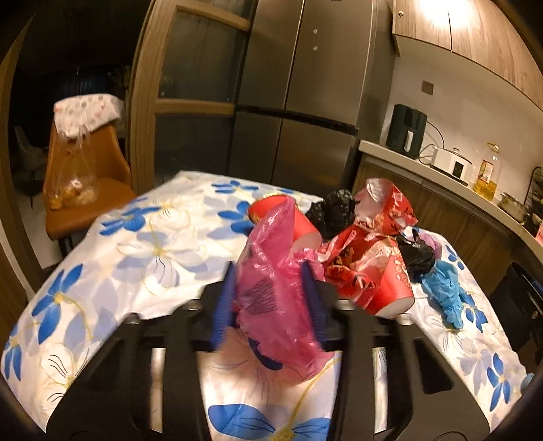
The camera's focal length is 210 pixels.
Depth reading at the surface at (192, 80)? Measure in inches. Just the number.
34.7

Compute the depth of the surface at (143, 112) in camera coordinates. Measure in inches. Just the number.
29.0

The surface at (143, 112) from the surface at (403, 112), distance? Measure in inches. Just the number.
53.9

